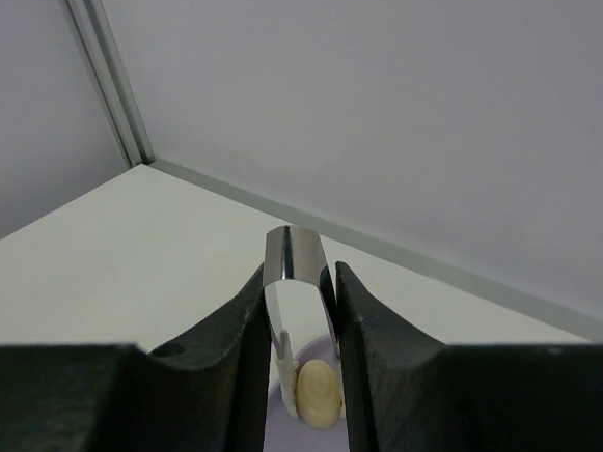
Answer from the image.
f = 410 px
- Compute the depth of the point at (0, 147) in camera coordinates.
- About 424 millimeters.
- Please tell me the depth of the point at (94, 118) as seen from the camera.
- The point at (94, 118) sits about 491 millimeters away.
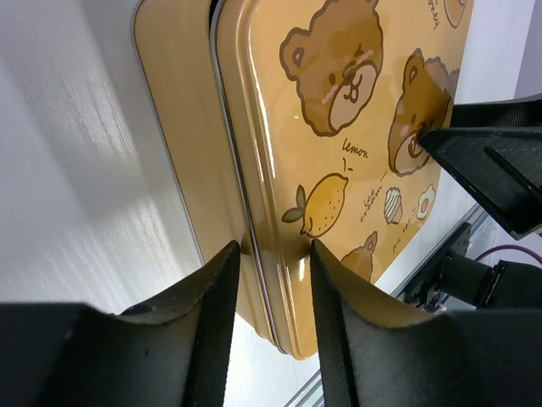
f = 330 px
- Compute the depth of the point at (478, 54) in camera coordinates.
- About 396 millimeters.
- Please tell me the depth of the point at (87, 186) as seen from the camera.
- The point at (87, 186) sits about 144 millimeters away.
